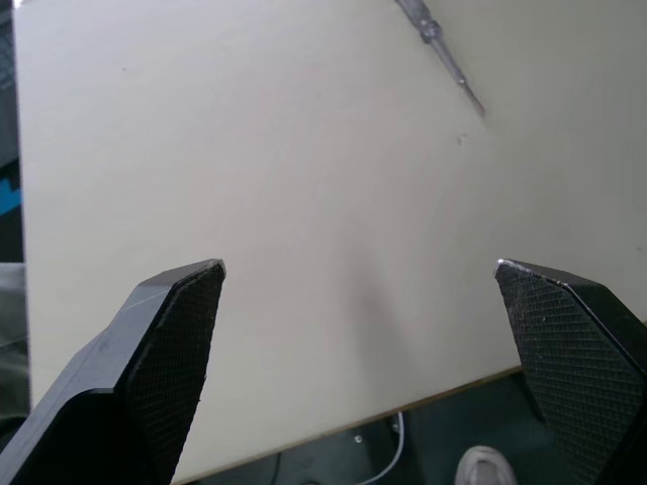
How much larger is the depth of the spot at pixel (292, 127) than that of the spot at pixel (311, 327) (mm)?
Answer:
Behind the spot at pixel (311, 327), at a greater camera distance, sits the spot at pixel (292, 127), by 40 mm.
Work out how far the spot at pixel (394, 279) is from the camera's viewpoint. I need it in mm.
Answer:
From the viewpoint of this photo, the spot at pixel (394, 279) is 185 mm away.
Under 90 mm from the camera, the spot at pixel (457, 92)?
Answer:
No
camera to the spot at pixel (364, 406) distance pls
I need it in mm.
Answer:
Seen from the camera, the spot at pixel (364, 406) lies at a depth of 169 mm.
Quick check: how far is the spot at pixel (222, 97) from the spot at pixel (364, 406) (mm)?
Answer:
Taking depth into account, the spot at pixel (222, 97) and the spot at pixel (364, 406) are 191 mm apart.
600 mm: is the spot at pixel (222, 97) farther than that from the camera?
Answer:
No
Measure the spot at pixel (292, 127) to the spot at pixel (276, 98), straight line. I need it in mm.
Answer:
Straight-line distance, the spot at pixel (292, 127) to the spot at pixel (276, 98): 25 mm.
In the actual world, the spot at pixel (394, 279) is how far from the spot at pixel (457, 92) (mm)?
Answer:
From the spot at pixel (394, 279) to the spot at pixel (457, 92) it is 109 mm.
